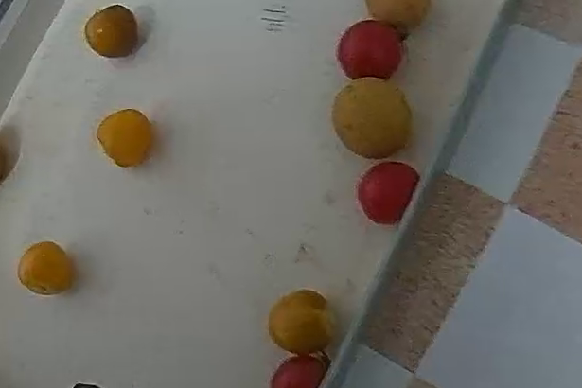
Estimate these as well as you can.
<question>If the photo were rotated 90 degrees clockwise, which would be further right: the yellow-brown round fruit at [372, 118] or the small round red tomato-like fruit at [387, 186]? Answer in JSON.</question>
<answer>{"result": "the yellow-brown round fruit"}</answer>
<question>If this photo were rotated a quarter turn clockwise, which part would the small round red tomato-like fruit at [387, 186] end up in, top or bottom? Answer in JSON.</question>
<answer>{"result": "bottom"}</answer>
